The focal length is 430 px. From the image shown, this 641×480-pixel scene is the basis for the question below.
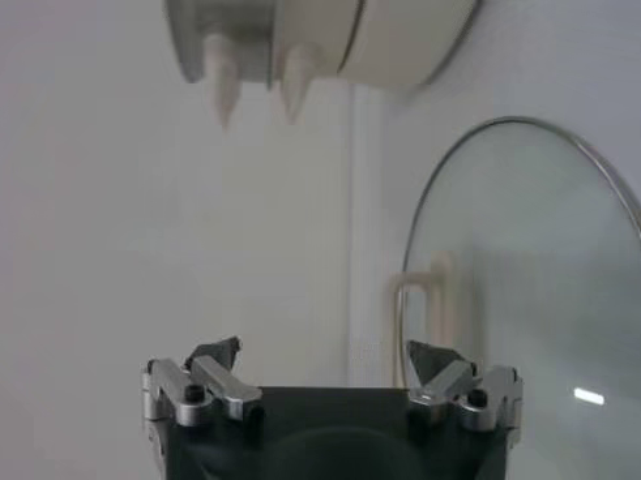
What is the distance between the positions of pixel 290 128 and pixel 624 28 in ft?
1.708

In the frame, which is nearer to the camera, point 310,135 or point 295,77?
point 295,77

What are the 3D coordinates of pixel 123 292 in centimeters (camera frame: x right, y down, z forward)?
(-29.6, 7.9, 63.2)

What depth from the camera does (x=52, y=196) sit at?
2.055 ft

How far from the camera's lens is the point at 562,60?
0.235 meters

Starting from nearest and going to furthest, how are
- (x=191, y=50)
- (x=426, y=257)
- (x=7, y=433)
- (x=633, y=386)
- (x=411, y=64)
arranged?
1. (x=633, y=386)
2. (x=191, y=50)
3. (x=411, y=64)
4. (x=426, y=257)
5. (x=7, y=433)

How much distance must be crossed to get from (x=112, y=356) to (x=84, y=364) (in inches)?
1.68

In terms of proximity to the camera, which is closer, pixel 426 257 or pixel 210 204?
pixel 426 257

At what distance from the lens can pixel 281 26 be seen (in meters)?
0.302

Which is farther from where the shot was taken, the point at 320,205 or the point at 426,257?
the point at 320,205

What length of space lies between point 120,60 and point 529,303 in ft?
2.178

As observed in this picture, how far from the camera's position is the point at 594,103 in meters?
0.215

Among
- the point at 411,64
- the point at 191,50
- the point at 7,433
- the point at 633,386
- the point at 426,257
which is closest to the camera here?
the point at 633,386

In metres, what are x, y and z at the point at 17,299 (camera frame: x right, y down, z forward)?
(-0.446, 0.087, 0.612)

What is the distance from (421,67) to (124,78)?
1.644 feet

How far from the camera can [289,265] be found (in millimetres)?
666

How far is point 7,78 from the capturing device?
24.62 inches

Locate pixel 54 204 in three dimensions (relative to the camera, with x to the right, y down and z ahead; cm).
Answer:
(-39.8, -5.4, 62.6)

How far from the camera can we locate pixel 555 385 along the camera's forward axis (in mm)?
235

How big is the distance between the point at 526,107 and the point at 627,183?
0.281ft

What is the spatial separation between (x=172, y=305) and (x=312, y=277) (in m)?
0.216

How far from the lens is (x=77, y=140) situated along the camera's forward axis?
635 mm

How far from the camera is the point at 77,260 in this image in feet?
2.054
